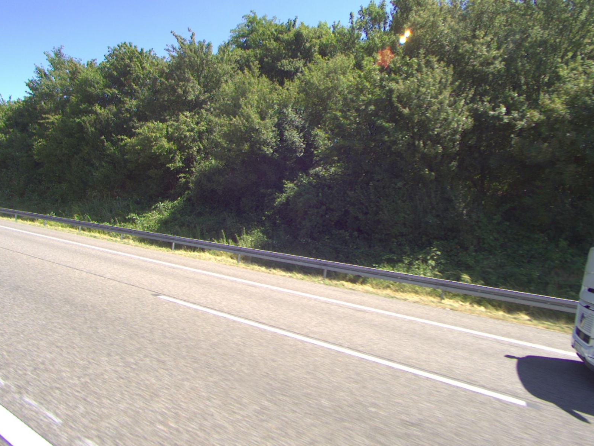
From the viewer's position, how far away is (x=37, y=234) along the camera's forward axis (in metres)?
17.2

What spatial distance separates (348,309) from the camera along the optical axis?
8.54 meters

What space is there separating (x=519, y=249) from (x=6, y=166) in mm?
45114

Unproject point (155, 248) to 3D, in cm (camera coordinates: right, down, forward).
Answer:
(-697, 119, 1767)

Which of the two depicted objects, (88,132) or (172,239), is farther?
(88,132)

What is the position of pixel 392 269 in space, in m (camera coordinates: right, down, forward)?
(3.79, 1.79, 14.84)

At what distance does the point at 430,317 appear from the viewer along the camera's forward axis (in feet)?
29.5

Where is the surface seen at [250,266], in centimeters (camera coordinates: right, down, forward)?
(-192, 173, 1497)

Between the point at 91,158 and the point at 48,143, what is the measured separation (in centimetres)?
427

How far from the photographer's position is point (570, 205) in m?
14.3

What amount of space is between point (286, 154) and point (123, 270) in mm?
11908

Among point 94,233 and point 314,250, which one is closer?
point 314,250

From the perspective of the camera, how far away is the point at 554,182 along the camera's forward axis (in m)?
15.8

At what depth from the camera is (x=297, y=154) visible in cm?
1990

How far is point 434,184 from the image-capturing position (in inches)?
644

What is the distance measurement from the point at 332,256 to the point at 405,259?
10.4 ft

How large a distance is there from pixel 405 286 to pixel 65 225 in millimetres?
23140

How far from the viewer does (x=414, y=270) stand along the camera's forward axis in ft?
49.0

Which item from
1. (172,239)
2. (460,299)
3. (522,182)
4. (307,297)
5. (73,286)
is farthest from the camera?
(522,182)

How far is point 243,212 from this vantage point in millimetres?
22140

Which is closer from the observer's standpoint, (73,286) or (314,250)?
(73,286)

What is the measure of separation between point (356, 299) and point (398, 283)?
4251 millimetres

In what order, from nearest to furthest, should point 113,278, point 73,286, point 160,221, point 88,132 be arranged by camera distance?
point 73,286, point 113,278, point 160,221, point 88,132
